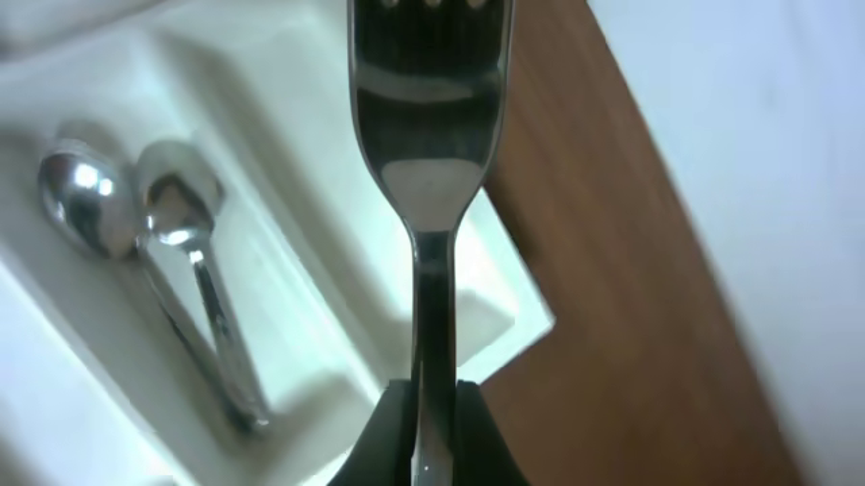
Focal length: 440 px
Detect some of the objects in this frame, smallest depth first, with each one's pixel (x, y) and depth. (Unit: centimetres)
1. silver spoon: [83, 192], 23.4 cm
2. silver spoon: [181, 196], 24.8 cm

